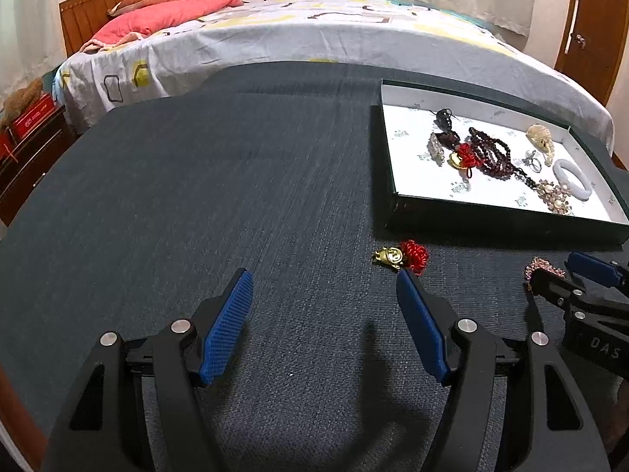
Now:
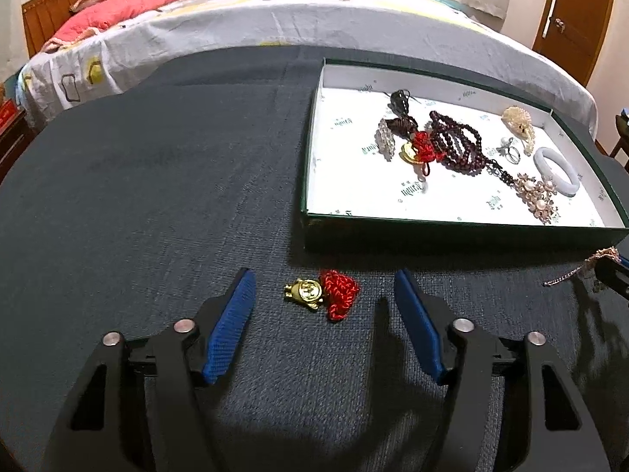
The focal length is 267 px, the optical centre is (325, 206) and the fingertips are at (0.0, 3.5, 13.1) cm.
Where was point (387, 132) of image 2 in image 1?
[438, 143]
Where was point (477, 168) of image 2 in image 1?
[507, 174]
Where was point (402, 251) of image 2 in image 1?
[456, 230]
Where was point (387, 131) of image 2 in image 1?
[437, 142]
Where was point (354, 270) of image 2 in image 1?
[422, 242]
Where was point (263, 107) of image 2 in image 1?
[330, 118]
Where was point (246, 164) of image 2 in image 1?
[325, 163]
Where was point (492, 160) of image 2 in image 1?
[519, 169]
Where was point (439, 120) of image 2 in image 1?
[476, 135]
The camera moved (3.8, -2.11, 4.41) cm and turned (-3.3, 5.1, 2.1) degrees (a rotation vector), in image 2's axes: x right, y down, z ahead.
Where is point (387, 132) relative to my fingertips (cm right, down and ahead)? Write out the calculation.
Same point in image 1: (438, 143)
Lens distortion: too large to triangulate
Estimated depth ~ 21.4 cm
Right of the camera ~ 5.2 cm
Down from the camera ~ -6.2 cm
From the fingertips = (right, down, depth) - fingertips = (5.2, -6.2, 21.4) - (0.0, 3.5, 13.1) = (5.2, -9.7, 8.3) cm
Between the fingers? no
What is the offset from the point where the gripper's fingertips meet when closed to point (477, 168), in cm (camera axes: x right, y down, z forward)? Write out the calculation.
Same point in image 1: (507, 174)
Lens distortion: too large to triangulate
Estimated depth ~ 19.6 cm
Right of the camera ~ 12.7 cm
Down from the camera ~ -3.2 cm
From the fingertips = (right, down, depth) - fingertips = (12.7, -3.2, 19.6) - (0.0, 3.5, 13.1) = (12.7, -6.7, 6.5) cm
Between the fingers? no
